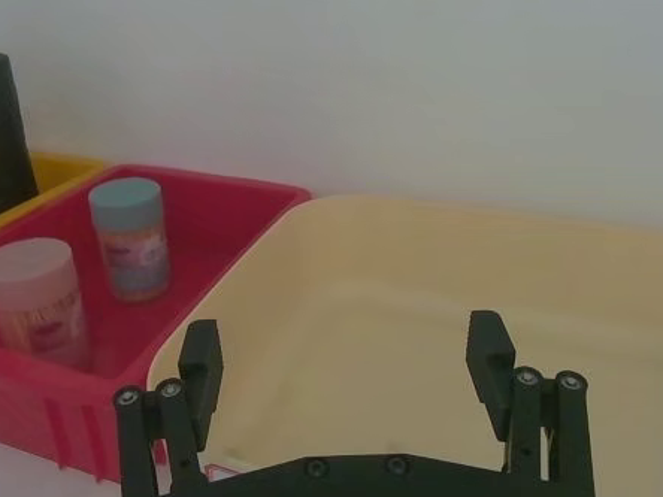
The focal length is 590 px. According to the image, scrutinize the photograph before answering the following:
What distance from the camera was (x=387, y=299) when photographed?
1.404ft

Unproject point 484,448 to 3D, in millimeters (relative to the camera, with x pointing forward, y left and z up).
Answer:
(321, -82, -107)

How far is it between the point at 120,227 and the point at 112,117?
0.461 ft

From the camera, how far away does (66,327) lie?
12.91 inches

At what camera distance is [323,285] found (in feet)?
1.411

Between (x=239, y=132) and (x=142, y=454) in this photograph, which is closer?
(x=142, y=454)

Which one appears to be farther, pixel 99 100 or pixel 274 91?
pixel 99 100

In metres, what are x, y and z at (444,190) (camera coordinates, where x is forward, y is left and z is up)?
(0.424, -0.081, 0.042)

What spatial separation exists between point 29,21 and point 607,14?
43.1 centimetres

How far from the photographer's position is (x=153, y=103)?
46.5cm

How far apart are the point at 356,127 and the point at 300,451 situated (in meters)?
0.223

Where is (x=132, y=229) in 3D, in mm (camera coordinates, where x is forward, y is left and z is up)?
(394, 135, 13)

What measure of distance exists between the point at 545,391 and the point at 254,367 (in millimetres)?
234

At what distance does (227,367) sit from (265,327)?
48 millimetres

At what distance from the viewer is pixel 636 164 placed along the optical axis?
1.233 feet

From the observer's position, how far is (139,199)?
0.393m

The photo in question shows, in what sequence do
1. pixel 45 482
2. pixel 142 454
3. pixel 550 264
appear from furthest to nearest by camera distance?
pixel 550 264 > pixel 45 482 > pixel 142 454

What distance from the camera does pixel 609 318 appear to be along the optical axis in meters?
0.394

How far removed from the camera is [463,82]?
38.4 cm

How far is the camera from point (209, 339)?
165mm

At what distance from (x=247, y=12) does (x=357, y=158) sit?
13.0 centimetres

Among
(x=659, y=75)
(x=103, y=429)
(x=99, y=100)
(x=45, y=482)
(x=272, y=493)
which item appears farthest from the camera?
(x=99, y=100)

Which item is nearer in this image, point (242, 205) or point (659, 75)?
point (659, 75)
